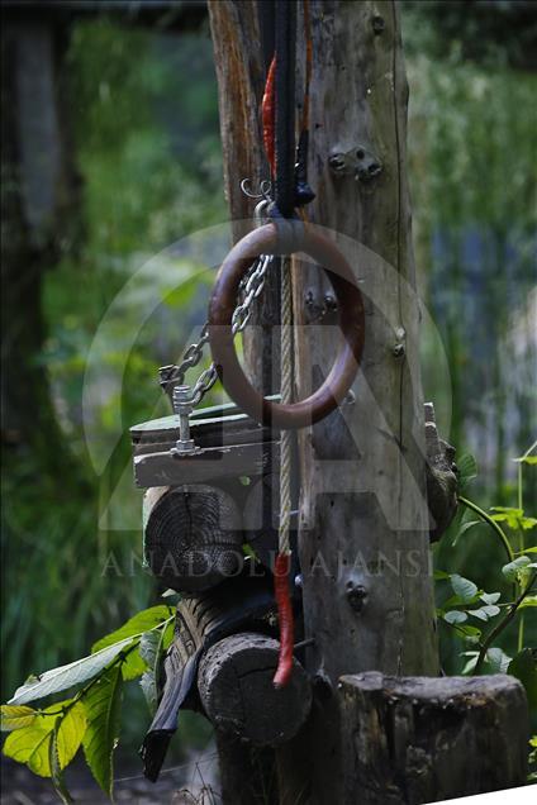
[request] Which has more distance from the camera: the green leaf seen at (103, 727) or the wooden log seen at (429, 737)?
Options: the green leaf | the wooden log
[reply] the green leaf
[request] For a 0.11 m opening, is the hanging wooden ring seen at (346, 323) narrow enough?
Options: No | Yes
[reply] No
[request] Estimate the physical length of the green leaf seen at (103, 727) from the picture.
Options: 0.15 m | 0.23 m
[reply] 0.15 m
